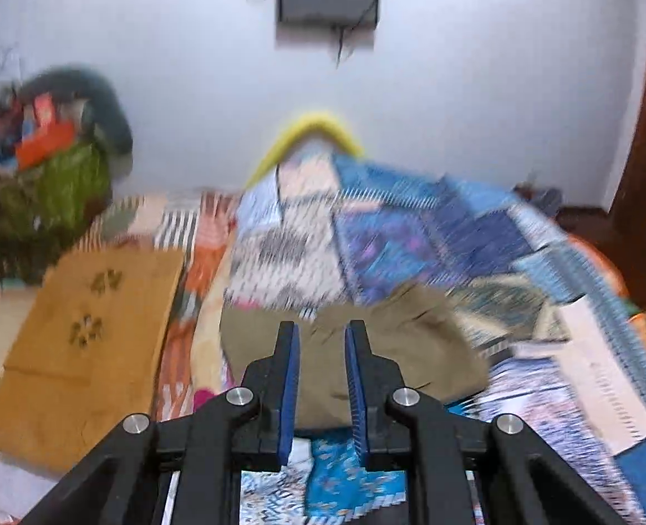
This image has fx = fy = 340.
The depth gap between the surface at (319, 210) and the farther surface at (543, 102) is 0.710 metres.
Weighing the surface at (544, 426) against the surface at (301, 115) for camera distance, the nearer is the surface at (544, 426).
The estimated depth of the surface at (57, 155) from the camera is 0.931 metres.
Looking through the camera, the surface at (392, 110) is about 1.400 metres away.
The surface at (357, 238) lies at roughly 0.668 metres from the camera.
